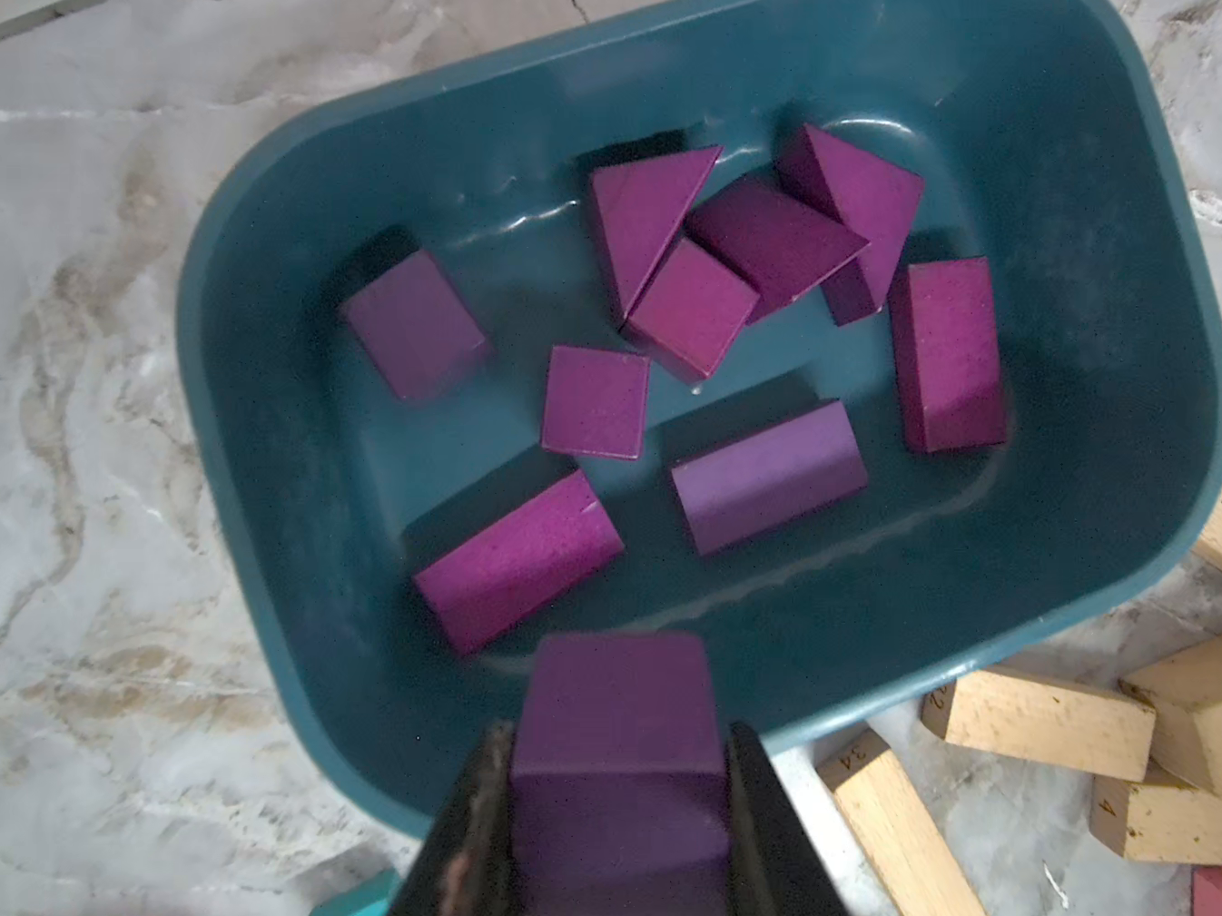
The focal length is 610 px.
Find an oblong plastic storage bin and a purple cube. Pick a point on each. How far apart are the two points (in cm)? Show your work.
Oblong plastic storage bin: pixel (943, 45), depth ≈ 17.9 cm
Purple cube: pixel (598, 382), depth ≈ 17.2 cm
Gap in the image plane ≈ 13.7 cm
Depth gap = 17.9 − 17.2 = 0.7 cm
Straight-line distance = √(gap in the image plane² + depth gap²) = √(13.7² + 0.7²) = 13.7 cm
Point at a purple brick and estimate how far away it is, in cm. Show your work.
Pixel: (780, 473)
Edge pixels: (685, 512), (856, 442)
Size in pixels = √((856 − 685)² + (512 − 442)²) = 185 px
Physical size ≈ 5.8 cm
Distance from the camera = focal length × physical size / size in pixels = 610 × 5.8 / 185 = 19.1 cm
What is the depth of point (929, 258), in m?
0.210
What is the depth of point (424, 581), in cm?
17.8
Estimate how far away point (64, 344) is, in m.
0.187
